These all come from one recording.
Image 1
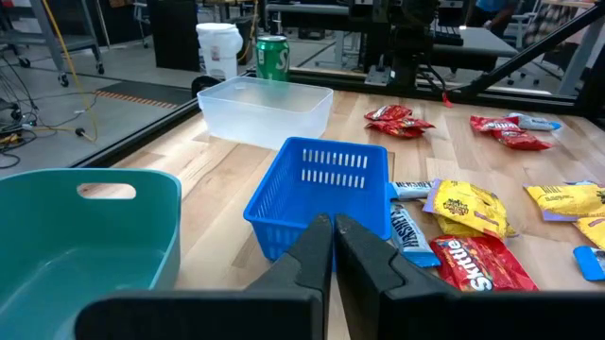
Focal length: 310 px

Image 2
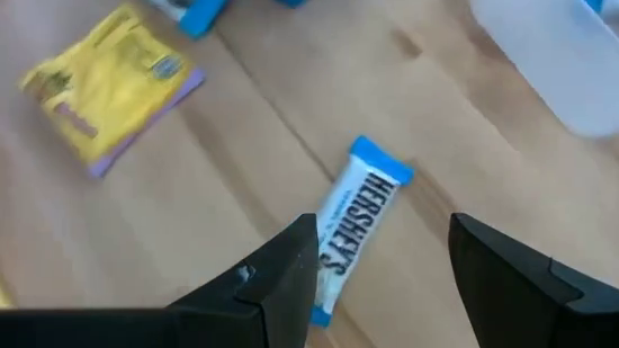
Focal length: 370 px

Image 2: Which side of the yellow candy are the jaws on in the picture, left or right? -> right
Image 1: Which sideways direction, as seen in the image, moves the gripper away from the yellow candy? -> left
